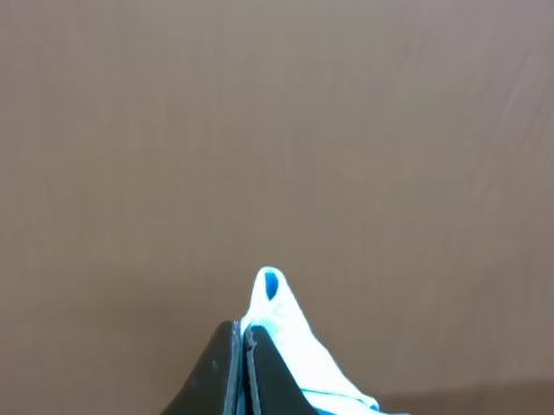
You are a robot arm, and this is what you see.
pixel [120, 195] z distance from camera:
26 cm
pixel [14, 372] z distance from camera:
35 cm
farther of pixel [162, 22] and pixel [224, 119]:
pixel [224, 119]
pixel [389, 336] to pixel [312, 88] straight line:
26 cm
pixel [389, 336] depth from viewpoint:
38 cm
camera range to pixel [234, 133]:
25 cm
